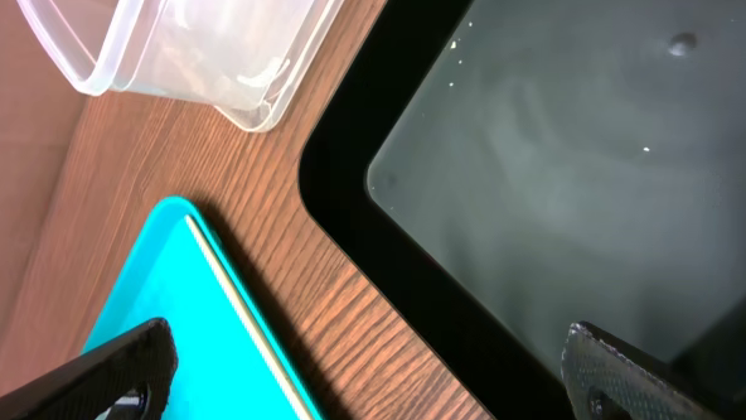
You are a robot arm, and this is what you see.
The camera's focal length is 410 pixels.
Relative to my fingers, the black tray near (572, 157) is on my right.
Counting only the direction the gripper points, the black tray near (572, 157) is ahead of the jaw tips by 0.083 meters.
